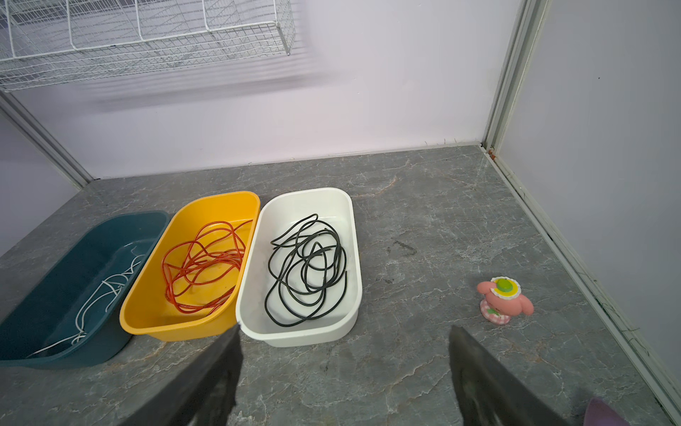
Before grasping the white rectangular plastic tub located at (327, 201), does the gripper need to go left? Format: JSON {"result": true}
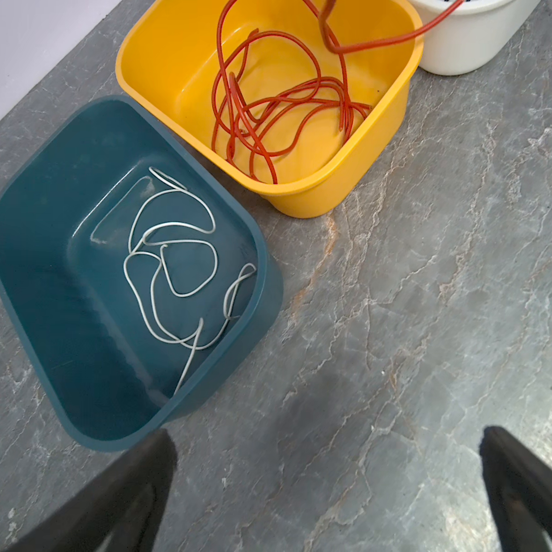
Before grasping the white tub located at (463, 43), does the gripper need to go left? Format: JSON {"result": false}
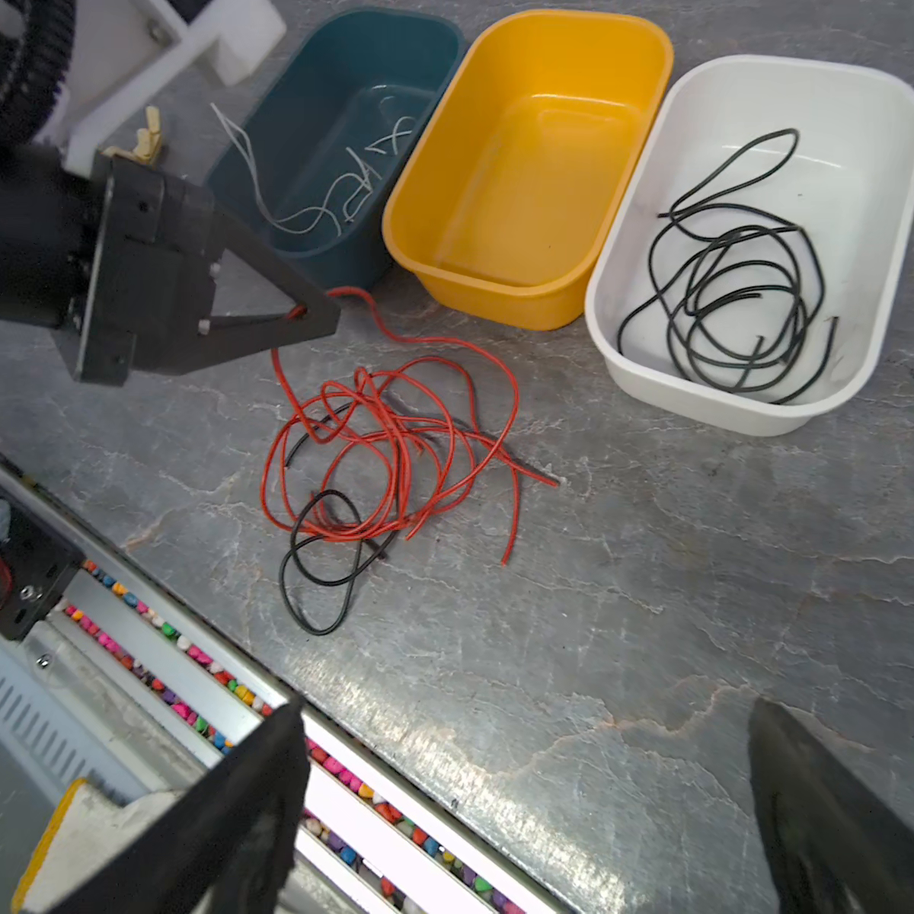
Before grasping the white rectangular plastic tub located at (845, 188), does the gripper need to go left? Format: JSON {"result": false}
